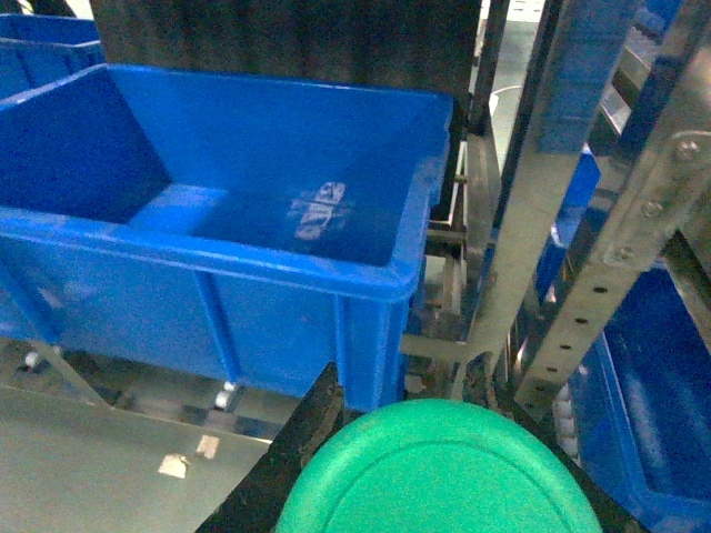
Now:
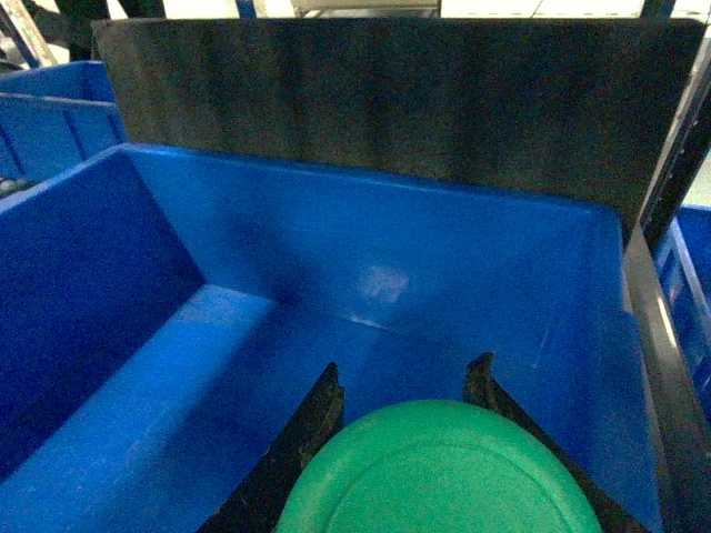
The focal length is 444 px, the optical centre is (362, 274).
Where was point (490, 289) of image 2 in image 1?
[383, 159]
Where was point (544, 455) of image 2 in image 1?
on the gripper
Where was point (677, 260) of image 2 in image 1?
hidden
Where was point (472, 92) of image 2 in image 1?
[362, 20]
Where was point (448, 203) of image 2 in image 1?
[351, 96]
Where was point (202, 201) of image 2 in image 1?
[172, 109]
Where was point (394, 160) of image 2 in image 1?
[315, 69]
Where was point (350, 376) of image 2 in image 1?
[291, 230]
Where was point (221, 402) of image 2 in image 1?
hidden
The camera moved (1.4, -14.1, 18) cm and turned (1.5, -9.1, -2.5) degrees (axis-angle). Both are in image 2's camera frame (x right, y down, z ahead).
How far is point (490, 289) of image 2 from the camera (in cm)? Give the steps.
In image 1: (383, 159)
Lens distortion: small
With the camera's turn undone = (383, 159) rotated by (-1.5, 9.1, 2.5) degrees = (459, 172)
Parallax in y = 172 - 289 = -117 px
Pixels from centre = 172 - 274 = -102 px
Depth = (focal length * move down - pixels from centre * move ahead) / parallax = (444 * (-14.1) - (-102) * 18) / (-117) = (-6260.4 - (-1836)) / (-117) = -4424.4 / (-117) = 37.8 cm
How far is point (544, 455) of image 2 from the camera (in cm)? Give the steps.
In image 1: it moves with the camera, so can't triangulate
Depth by eye ≈ 6.1 cm
